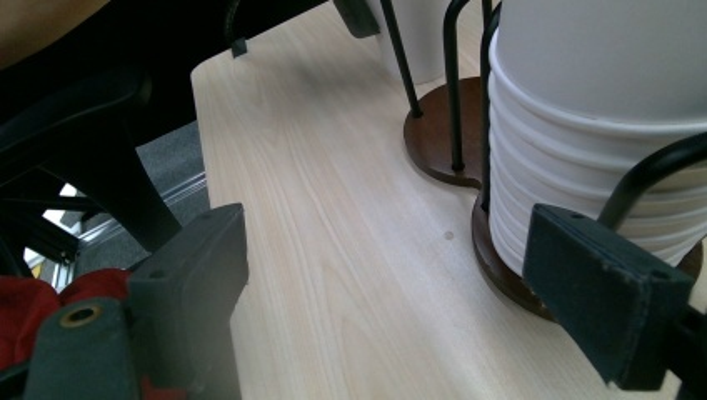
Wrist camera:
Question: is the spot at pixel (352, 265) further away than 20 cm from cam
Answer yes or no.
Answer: Yes

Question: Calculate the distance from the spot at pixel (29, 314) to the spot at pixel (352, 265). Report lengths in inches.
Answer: Going straight from the spot at pixel (29, 314) to the spot at pixel (352, 265) covers 10.6 in.

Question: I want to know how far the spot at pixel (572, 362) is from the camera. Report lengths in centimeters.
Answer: The spot at pixel (572, 362) is at a depth of 17.2 cm.

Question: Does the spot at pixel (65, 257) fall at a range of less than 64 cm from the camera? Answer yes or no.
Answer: No

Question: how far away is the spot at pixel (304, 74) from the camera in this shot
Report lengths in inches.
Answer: The spot at pixel (304, 74) lies at roughly 15.6 in from the camera.

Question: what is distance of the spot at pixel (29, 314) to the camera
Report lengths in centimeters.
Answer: Looking through the camera, the spot at pixel (29, 314) is about 28.9 cm away.

